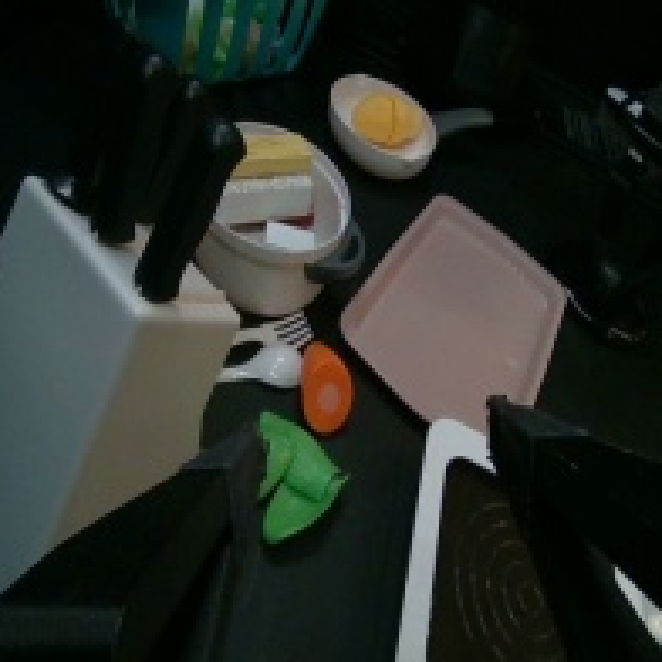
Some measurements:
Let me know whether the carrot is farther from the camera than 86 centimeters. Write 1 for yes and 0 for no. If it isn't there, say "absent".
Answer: 0
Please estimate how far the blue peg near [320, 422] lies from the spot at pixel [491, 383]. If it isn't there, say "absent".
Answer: absent
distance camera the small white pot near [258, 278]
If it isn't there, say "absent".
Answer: 40.3 centimeters
